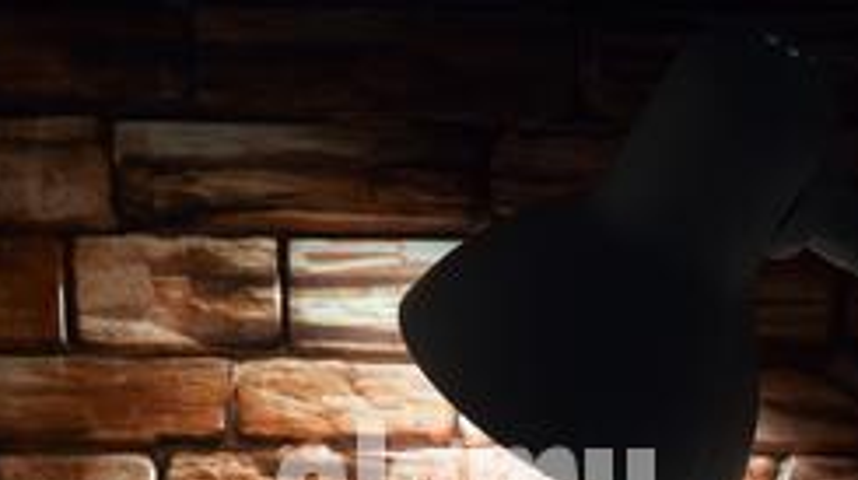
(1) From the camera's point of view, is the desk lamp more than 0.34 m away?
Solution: Yep
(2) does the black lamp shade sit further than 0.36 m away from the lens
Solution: Yep
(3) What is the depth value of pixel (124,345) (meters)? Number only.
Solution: 0.897
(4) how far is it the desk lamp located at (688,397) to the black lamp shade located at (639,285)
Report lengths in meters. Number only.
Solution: 0.033
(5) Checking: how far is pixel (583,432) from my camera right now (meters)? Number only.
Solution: 0.673
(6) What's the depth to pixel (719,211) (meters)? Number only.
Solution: 0.680
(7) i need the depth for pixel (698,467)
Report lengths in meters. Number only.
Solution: 0.687
